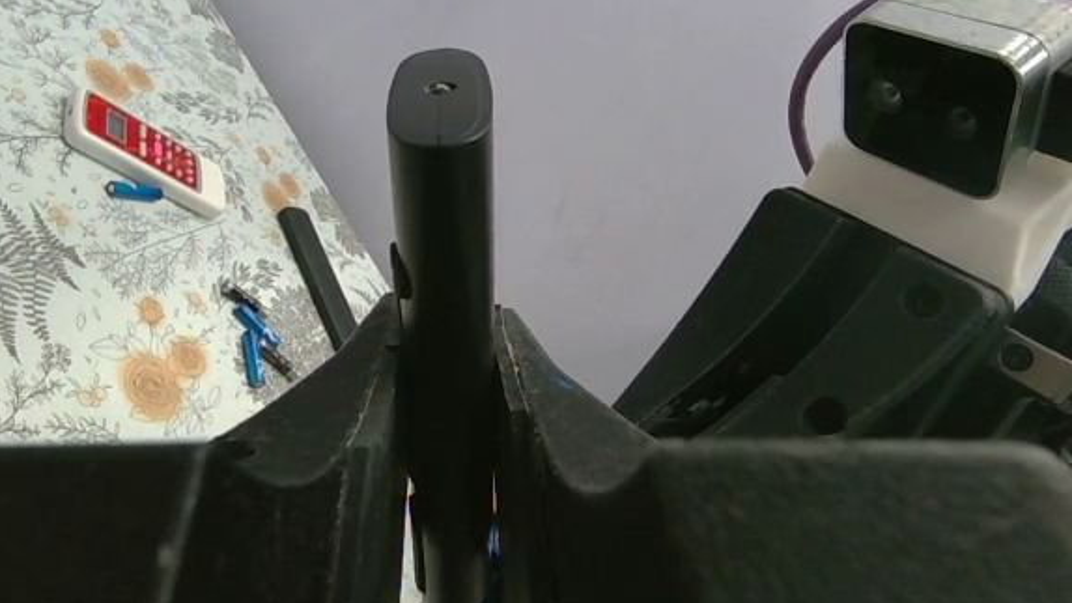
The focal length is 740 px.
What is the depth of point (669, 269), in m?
0.762
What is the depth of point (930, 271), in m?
0.157
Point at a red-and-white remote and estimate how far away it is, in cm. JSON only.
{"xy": [98, 129], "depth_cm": 50.2}
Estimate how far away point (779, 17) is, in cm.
70.0
